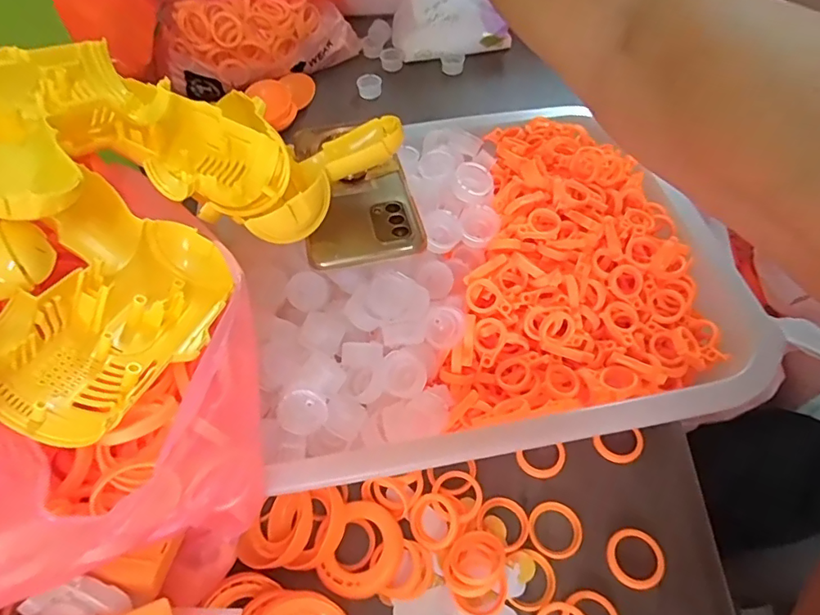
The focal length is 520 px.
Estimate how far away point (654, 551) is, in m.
0.337
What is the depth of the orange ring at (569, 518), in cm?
34.9
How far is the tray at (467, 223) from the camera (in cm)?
38.1
